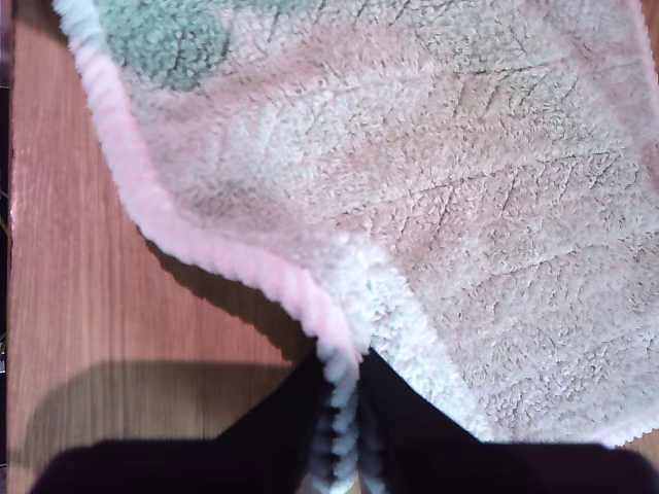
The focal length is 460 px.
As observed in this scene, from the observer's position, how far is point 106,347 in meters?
0.133

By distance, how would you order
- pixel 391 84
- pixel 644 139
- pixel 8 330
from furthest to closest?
pixel 644 139
pixel 391 84
pixel 8 330

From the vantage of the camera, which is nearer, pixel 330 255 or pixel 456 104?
pixel 330 255

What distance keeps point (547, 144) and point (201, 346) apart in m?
0.160

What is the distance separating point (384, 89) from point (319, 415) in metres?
0.119

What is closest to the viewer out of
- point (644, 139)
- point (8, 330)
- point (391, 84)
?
point (8, 330)

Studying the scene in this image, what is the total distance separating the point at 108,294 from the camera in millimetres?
135

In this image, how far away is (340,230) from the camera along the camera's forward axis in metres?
0.155

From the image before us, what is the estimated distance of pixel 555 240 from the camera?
0.197 metres

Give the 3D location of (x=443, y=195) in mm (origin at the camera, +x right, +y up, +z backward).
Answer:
(40, 20, -174)

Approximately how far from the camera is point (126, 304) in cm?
13.6

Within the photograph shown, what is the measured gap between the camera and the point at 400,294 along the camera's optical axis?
161 mm

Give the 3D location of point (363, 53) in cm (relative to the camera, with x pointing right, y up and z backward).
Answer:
(1.0, 7.0, -16.5)

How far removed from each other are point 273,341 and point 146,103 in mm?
82

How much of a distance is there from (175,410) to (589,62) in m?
0.225

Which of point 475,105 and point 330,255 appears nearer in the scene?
point 330,255

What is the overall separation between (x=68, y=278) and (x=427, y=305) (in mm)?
114

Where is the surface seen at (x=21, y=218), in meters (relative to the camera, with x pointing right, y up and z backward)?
(-0.086, 0.008, -0.128)

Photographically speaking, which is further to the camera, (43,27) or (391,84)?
(391,84)

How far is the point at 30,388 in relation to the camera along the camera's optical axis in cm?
12.5

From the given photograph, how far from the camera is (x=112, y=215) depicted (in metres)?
0.137

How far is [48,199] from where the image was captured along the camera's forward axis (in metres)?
0.131

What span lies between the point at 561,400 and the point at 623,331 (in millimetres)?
50
